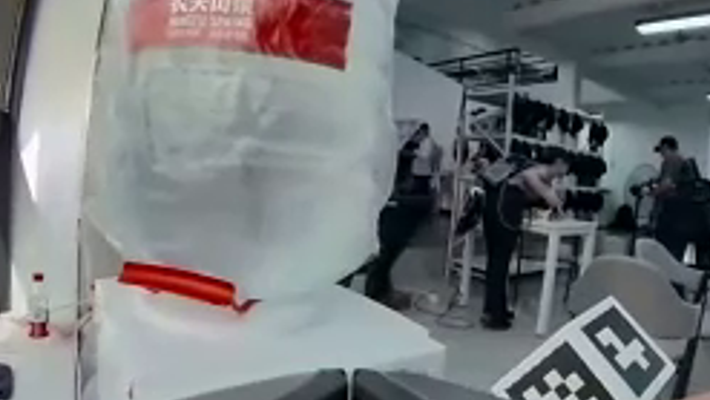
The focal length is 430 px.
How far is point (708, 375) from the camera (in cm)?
184.0
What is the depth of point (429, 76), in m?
4.545
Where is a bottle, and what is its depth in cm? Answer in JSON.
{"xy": [251, 64], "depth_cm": 30.0}
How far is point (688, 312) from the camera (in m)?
1.178
